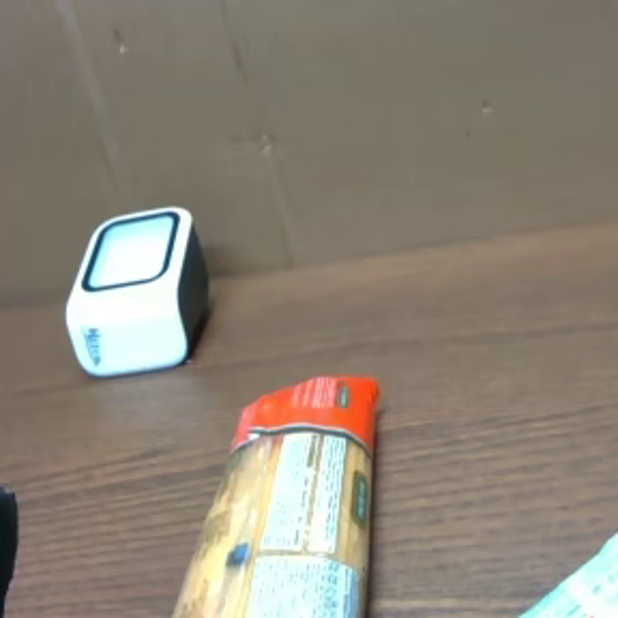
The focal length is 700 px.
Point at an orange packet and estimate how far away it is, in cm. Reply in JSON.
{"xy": [288, 535], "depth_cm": 29.9}
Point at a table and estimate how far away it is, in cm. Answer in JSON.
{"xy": [578, 376], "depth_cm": 41.5}
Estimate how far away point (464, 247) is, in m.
0.615
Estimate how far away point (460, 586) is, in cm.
30.0
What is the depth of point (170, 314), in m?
0.509
